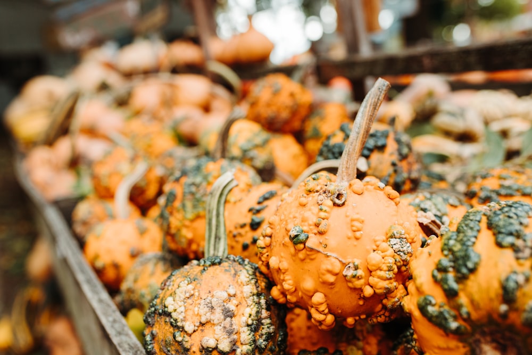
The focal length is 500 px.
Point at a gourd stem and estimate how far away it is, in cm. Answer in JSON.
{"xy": [360, 131], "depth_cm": 36.4}
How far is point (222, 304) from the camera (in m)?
0.342
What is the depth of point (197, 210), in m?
0.435
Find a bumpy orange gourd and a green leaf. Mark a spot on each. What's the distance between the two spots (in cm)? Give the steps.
Bumpy orange gourd: pixel (342, 241), depth ≈ 32.2 cm
Green leaf: pixel (490, 152), depth ≈ 56.4 cm
Gap across the image ≈ 21.6 cm
Depth gap = 56.4 − 32.2 = 24.2 cm
Distance = √(gap across the image² + depth gap²) = √(21.6² + 24.2²) = 32.4 cm
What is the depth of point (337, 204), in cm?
33.2
